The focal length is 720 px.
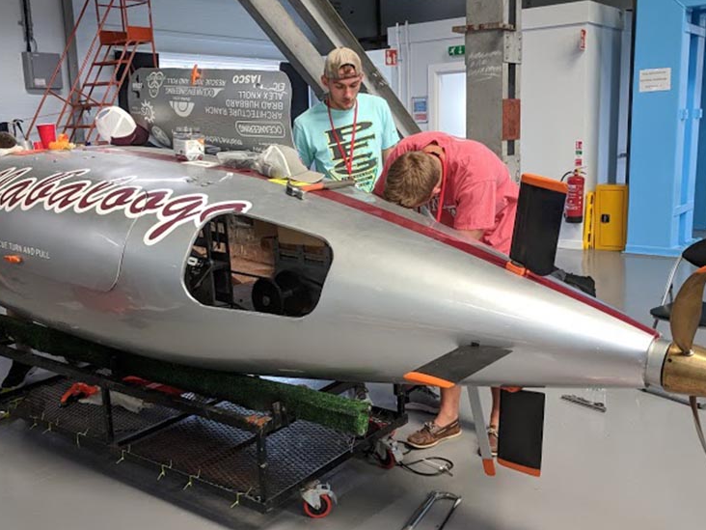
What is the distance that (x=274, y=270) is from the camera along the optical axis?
122 inches

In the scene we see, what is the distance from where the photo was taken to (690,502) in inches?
113

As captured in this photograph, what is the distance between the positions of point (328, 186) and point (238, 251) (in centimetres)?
56

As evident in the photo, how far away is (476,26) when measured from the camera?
4.61 meters

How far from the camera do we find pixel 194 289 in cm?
303

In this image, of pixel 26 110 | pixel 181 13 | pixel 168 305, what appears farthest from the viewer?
pixel 181 13

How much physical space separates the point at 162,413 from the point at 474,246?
2.08m

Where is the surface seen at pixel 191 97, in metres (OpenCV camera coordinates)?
(-0.84, -0.86, 3.73)

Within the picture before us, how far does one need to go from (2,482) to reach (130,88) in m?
2.13

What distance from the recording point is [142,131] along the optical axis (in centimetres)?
391

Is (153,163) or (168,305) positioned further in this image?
(153,163)

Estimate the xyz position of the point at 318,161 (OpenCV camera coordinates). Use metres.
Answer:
(-0.18, -0.54, 3.78)

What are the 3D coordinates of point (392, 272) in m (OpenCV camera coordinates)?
(0.13, 0.03, 2.41)

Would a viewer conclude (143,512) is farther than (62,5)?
No

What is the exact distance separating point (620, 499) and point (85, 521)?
2129mm

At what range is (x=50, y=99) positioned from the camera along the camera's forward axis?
8556mm

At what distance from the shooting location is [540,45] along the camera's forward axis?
785 centimetres

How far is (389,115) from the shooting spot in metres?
3.94

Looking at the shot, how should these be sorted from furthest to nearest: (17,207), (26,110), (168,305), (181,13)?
1. (181,13)
2. (26,110)
3. (17,207)
4. (168,305)

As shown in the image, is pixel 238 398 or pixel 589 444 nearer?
pixel 238 398

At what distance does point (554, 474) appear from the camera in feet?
10.2

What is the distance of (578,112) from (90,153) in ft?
18.6

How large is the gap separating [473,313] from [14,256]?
6.76 feet
